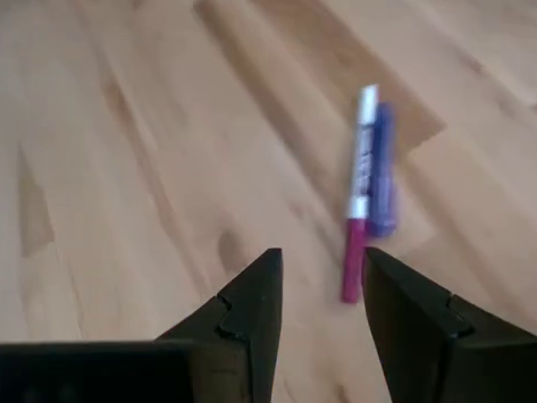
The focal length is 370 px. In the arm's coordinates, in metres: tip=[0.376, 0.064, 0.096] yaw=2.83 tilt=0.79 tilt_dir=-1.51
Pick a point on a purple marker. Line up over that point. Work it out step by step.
Purple marker: pixel (383, 211)
Spot straight below the gripper: (375, 299)
Gap right in the picture ≈ 0.009 m
Gap up in the picture ≈ 0.047 m
Picture right, in the arm's axes = (cos(yaw), sin(yaw)) = (cos(2.83), sin(2.83)) = (-0.952, 0.307)
Picture up, in the arm's axes = (-sin(yaw), cos(yaw)) = (-0.307, -0.952)
Move = gap right · picture right + gap up · picture up = 0.009 · (-0.952, 0.307) + 0.047 · (-0.307, -0.952) = (-0.023, -0.042) m
New position = tip + move = (0.376, 0.064) + (-0.023, -0.042) = (0.353, 0.022) m
Distance to move = √((-0.023)² + (-0.042)²) = 0.048 m
Lined up before moving (within 0.02 m)? 0.048 ≥ 0.02, so no
